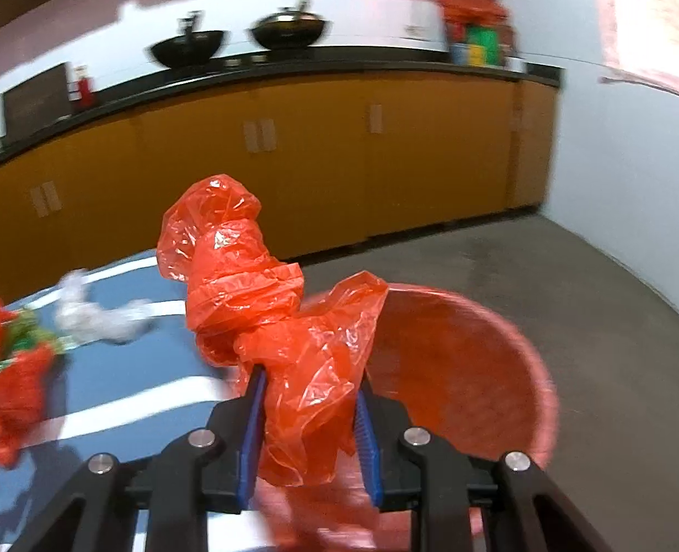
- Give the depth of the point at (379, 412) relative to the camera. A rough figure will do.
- 0.09 m
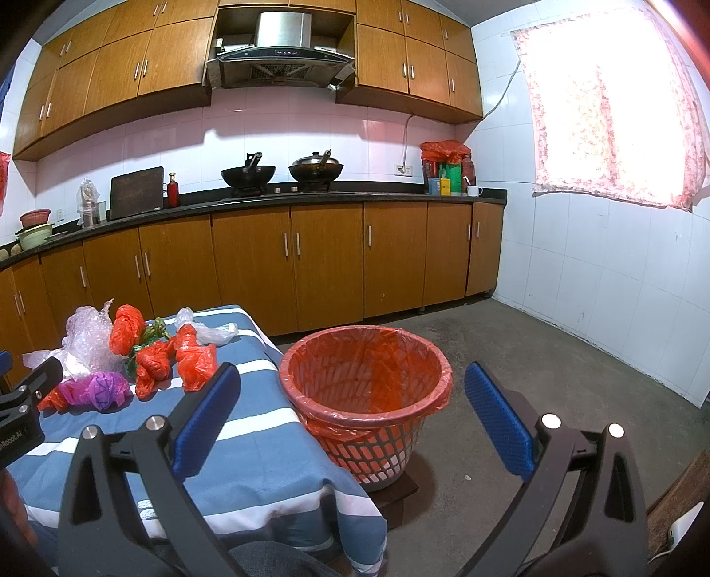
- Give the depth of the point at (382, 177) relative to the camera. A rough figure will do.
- 1.89 m
